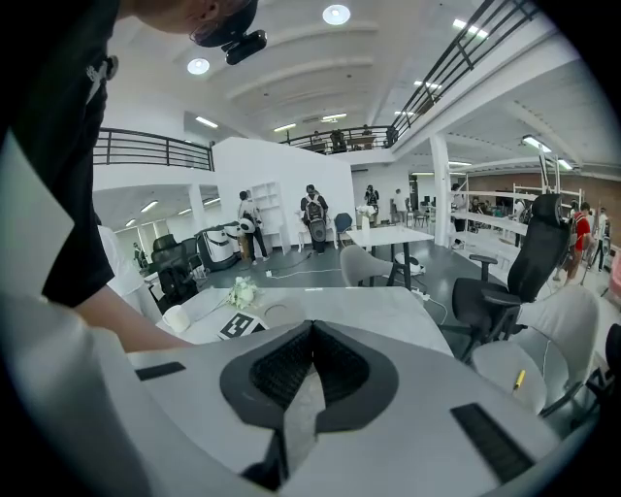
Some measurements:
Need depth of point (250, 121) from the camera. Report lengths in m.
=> 5.42m
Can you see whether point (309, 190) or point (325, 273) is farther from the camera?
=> point (309, 190)
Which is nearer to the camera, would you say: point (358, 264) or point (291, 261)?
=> point (358, 264)
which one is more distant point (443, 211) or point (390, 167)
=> point (390, 167)
